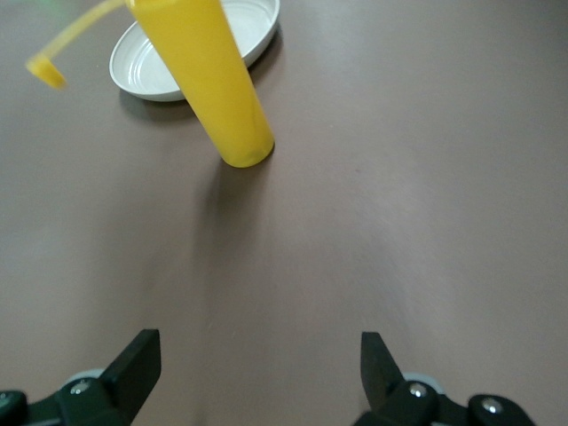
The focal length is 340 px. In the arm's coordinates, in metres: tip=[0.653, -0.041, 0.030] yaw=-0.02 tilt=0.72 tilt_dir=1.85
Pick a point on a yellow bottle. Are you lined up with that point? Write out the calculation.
Yellow bottle: at (188, 31)
Going straight down, the gripper lands at: (279, 351)
Gap right in the picture: about -0.018 m
Gap up in the picture: about 0.135 m
Picture right, in the arm's axes = (cos(yaw), sin(yaw)) = (cos(-0.02), sin(-0.02)) = (1.000, -0.020)
Picture up, in the arm's axes = (-sin(yaw), cos(yaw)) = (0.020, 1.000)
Move = gap right * picture right + gap up * picture up = -0.018 * (1.000, -0.020) + 0.135 * (0.020, 1.000) = (-0.015, 0.135) m
Target = tip + move = (0.653, -0.041) + (-0.015, 0.135) = (0.638, 0.094) m
Length of the move = sqrt((-0.015)^2 + 0.135^2) = 0.136 m
Lined up (within 0.02 m)? 0.136 >= 0.02, so no
